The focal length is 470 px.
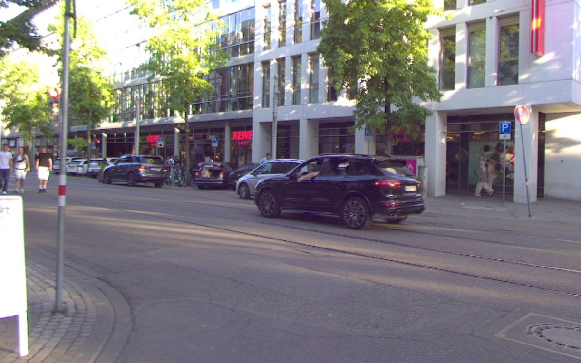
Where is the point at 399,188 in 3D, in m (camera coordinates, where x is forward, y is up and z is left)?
(10.34, -0.15, -2.42)

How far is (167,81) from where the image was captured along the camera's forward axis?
27.1 m

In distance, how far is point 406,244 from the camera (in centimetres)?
866

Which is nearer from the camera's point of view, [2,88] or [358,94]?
[358,94]

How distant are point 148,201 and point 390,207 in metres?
8.95

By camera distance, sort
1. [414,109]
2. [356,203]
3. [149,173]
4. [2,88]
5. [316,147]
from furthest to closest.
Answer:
[2,88] → [316,147] → [149,173] → [414,109] → [356,203]

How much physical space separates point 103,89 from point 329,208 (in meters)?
33.5

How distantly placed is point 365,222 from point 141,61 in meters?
21.5

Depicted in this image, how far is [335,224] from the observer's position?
11165mm

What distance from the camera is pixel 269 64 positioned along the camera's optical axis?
1120 inches

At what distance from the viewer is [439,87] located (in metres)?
21.3

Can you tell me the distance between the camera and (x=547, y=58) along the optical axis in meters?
17.7

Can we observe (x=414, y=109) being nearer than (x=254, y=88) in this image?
Yes

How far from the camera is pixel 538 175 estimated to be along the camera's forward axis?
844 inches

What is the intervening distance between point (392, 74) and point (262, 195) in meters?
8.10

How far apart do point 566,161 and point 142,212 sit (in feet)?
59.1

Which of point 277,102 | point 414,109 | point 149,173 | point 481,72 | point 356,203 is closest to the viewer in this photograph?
point 356,203

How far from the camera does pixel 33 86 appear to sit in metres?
58.7

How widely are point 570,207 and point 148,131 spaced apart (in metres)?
38.1

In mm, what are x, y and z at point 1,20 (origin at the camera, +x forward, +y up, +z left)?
(7342, 2421, 4516)

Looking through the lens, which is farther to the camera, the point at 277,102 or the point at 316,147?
the point at 316,147

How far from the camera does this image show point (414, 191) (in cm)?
1052

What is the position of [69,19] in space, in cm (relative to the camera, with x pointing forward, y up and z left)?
(473, 158, 224)
